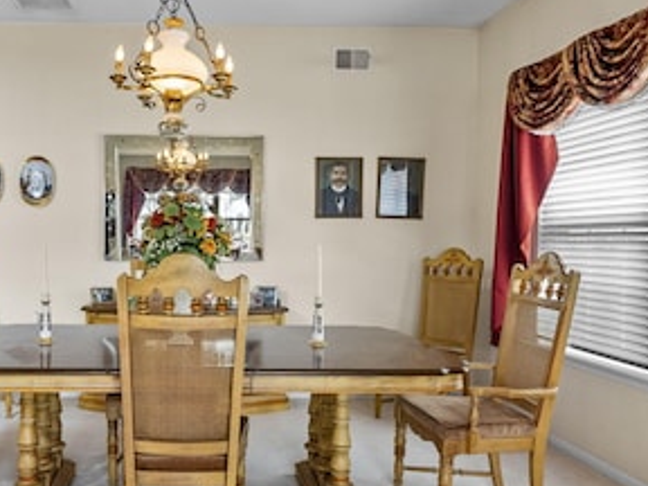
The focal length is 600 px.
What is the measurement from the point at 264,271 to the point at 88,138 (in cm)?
170

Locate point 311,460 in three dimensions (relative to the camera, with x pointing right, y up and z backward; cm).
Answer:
(-9, -108, -306)

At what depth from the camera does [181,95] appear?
279 cm

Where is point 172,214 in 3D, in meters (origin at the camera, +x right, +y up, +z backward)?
(-0.74, 0.13, -2.78)

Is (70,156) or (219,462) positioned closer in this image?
(219,462)

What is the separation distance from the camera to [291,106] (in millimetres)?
4705

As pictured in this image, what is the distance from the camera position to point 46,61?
14.0ft

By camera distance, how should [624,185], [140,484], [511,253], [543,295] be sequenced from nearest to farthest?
[140,484], [543,295], [624,185], [511,253]

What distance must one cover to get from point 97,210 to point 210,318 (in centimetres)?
287

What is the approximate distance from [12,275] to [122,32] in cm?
204

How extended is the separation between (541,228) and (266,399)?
230 centimetres

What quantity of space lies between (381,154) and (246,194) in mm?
1097

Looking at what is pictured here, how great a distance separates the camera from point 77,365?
2.11 metres

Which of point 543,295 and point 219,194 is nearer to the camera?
point 543,295

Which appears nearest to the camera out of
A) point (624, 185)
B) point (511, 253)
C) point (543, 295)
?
point (543, 295)

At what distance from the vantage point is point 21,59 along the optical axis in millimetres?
4217

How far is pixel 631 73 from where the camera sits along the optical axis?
10.1 ft

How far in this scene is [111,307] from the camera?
3.89 metres

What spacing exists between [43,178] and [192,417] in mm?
3008

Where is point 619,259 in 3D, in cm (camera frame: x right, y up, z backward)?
(150, -9, -361)

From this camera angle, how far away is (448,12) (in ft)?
15.0

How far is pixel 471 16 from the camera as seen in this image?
4.72 metres
